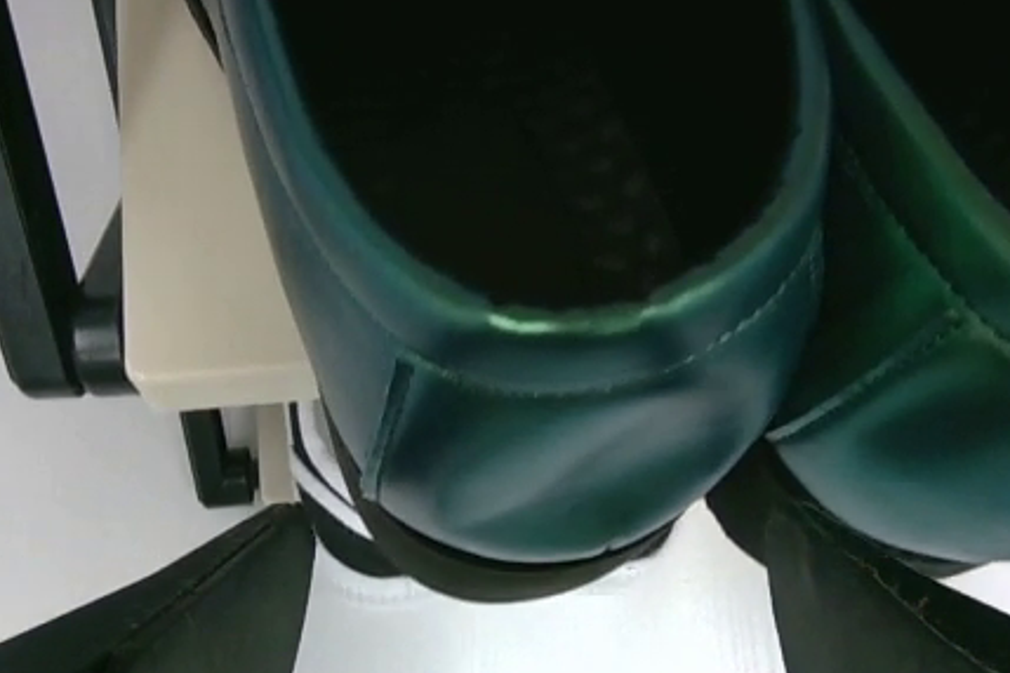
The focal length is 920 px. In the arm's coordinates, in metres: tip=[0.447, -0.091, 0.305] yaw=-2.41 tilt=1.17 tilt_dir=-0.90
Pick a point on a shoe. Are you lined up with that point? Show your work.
Shoe: pixel (573, 349)
Spot straight below the gripper: (535, 527)
Error right in the picture ≈ -0.003 m
Error up in the picture ≈ 0.010 m
Picture right, in the arm's axes = (cos(yaw), sin(yaw)) = (cos(-2.41), sin(-2.41)) = (-0.744, -0.668)
Picture up, in the arm's axes = (-sin(yaw), cos(yaw)) = (0.668, -0.744)
Move = error right × picture right + error up × picture up = -0.003 × (-0.744, -0.668) + 0.010 × (0.668, -0.744) = (0.009, -0.005) m
Goal = tip + move = (0.447, -0.091) + (0.009, -0.005) = (0.456, -0.096) m
Distance to move = √(0.009² + (-0.005)²) = 0.010 m
Lined up (within 0.02 m)? 0.010 < 0.02, so yes
